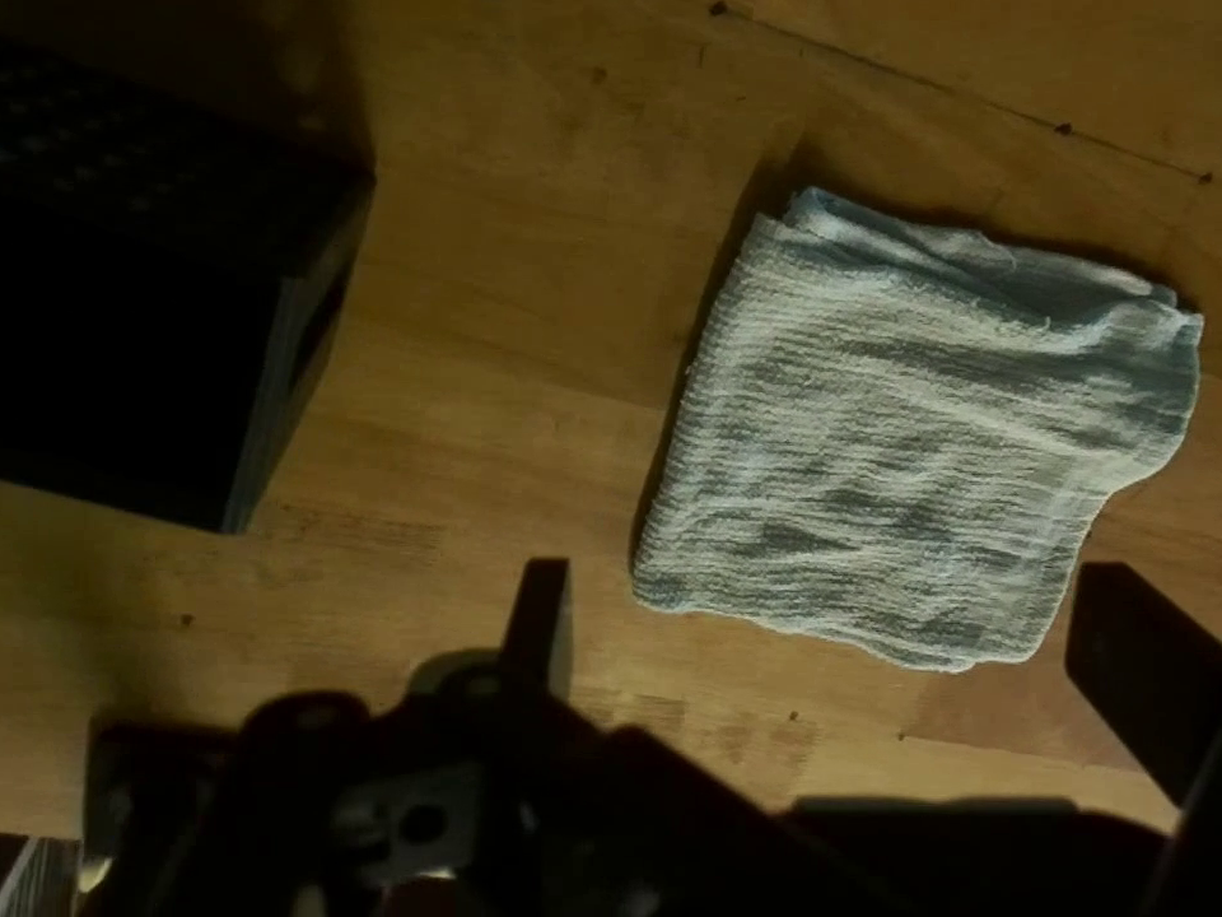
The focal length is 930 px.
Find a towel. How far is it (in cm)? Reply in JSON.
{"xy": [941, 386], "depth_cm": 39.3}
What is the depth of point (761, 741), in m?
0.502
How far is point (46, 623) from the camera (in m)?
0.413
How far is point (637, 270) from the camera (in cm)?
37.1
